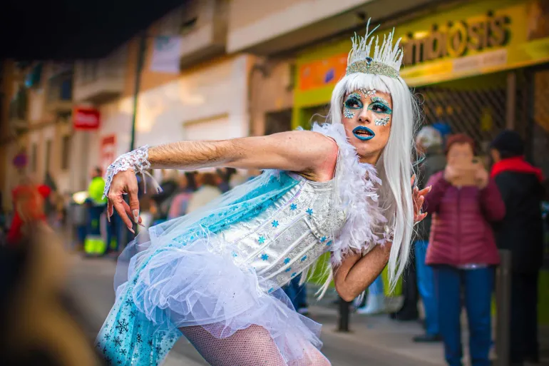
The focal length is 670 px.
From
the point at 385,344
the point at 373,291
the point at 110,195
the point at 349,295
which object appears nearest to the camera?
the point at 110,195

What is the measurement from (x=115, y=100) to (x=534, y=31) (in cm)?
649

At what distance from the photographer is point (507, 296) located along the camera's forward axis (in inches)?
185

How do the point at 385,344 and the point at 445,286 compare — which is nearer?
the point at 445,286

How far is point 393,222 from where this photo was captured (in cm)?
269

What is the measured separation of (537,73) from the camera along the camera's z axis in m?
7.73

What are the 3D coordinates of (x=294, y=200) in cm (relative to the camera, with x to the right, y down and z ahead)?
(7, 6, 239)

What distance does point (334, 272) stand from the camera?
281 centimetres

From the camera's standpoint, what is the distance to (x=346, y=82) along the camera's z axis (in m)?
2.76

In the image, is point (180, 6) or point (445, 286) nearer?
point (180, 6)

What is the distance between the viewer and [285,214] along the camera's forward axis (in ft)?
7.82

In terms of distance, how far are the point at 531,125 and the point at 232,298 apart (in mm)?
6395

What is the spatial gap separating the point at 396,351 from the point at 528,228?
154 centimetres

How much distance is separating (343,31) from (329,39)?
1.73ft

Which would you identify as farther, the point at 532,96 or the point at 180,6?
the point at 532,96

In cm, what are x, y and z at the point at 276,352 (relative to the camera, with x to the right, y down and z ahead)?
(1, 58, 229)

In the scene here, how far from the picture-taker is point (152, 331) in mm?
2338

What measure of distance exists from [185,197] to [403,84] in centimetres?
700

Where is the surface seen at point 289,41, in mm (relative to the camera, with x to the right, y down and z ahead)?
(282, -2593, 12242)

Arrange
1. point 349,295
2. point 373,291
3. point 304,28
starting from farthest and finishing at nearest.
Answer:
point 304,28 > point 373,291 > point 349,295

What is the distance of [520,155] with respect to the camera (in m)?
5.58

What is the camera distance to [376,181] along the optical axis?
2633mm

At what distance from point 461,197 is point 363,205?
2.58 m
